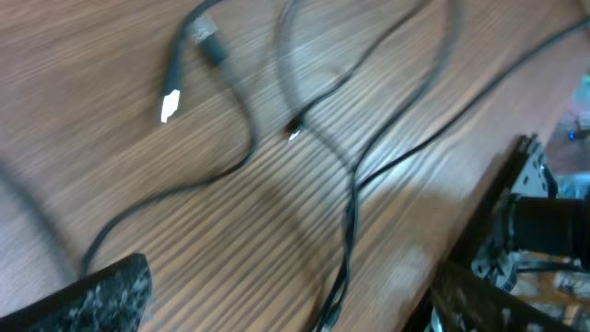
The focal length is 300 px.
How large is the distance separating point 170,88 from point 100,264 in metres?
0.110

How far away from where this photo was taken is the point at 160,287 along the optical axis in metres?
0.180

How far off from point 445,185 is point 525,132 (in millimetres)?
211

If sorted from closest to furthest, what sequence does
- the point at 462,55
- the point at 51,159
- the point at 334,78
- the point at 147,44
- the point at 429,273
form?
the point at 51,159
the point at 147,44
the point at 334,78
the point at 429,273
the point at 462,55

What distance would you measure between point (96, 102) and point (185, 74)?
0.054 meters

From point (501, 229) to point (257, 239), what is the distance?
0.283 metres

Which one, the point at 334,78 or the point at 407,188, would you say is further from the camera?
the point at 407,188

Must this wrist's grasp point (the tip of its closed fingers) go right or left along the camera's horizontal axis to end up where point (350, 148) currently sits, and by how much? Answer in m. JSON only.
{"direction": "right", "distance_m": 0.049}

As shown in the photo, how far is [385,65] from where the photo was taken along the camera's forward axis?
0.948 ft

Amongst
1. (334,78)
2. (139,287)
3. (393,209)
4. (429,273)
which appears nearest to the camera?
(139,287)

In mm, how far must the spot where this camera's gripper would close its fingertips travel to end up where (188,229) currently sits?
116

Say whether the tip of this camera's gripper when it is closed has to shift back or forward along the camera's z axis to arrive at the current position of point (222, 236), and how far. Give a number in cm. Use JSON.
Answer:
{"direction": "forward", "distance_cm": 10.6}

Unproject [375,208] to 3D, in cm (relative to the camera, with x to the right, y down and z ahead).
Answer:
(7.3, 3.8, 27.4)

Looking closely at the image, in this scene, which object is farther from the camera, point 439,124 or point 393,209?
point 439,124

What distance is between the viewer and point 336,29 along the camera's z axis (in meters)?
0.260

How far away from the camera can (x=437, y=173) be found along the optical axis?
32.3 cm

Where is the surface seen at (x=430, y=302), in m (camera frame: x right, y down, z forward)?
(0.137, 0.137, 0.301)

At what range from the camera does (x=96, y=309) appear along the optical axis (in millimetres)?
70

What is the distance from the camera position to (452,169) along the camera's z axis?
0.337 metres

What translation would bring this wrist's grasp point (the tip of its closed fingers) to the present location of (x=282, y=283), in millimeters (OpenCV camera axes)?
(-9, 53, 127)

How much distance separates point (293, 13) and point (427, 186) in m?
0.214

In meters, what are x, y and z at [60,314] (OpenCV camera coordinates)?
(-0.048, 0.030, 0.060)

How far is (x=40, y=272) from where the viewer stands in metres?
0.152

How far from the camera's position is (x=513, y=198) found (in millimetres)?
343

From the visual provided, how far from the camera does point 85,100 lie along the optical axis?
0.542ft

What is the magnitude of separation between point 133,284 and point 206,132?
12.7cm

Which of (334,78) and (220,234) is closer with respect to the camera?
(220,234)
